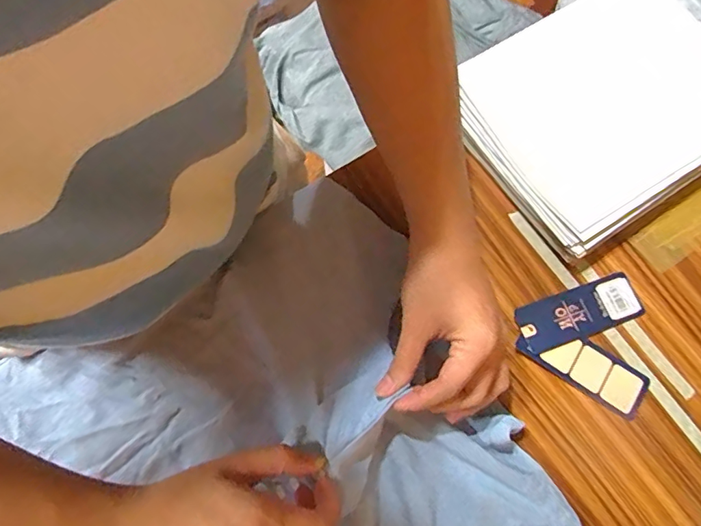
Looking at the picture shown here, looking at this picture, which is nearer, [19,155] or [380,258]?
[19,155]

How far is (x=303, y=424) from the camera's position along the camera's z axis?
382 millimetres

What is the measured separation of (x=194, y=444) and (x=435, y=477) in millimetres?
209

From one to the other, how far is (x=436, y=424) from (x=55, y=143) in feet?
1.121

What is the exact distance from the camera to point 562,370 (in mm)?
452

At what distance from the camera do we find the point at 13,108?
188mm

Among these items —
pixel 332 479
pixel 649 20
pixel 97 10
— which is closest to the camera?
pixel 97 10

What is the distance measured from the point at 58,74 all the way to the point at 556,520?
1.465 ft

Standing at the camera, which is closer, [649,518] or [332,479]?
[332,479]

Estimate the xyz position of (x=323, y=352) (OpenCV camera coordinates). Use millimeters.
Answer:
(-23, 76, 424)

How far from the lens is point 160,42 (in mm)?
209

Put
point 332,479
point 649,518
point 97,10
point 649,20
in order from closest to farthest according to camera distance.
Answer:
point 97,10, point 332,479, point 649,518, point 649,20

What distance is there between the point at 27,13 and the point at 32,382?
0.386m

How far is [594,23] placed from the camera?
0.539m

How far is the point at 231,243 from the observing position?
1.271ft

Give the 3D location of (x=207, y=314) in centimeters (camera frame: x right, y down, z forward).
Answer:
(-13.3, 4.8, 46.3)

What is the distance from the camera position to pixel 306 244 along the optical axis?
481 mm

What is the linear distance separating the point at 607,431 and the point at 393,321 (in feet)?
0.689

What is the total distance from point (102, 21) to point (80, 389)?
1.203ft

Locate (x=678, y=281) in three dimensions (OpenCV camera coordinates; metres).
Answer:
(0.314, 0.017, 0.477)

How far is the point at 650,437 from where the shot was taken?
0.434 m

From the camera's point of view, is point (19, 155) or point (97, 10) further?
point (19, 155)

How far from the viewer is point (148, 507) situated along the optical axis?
0.983 ft
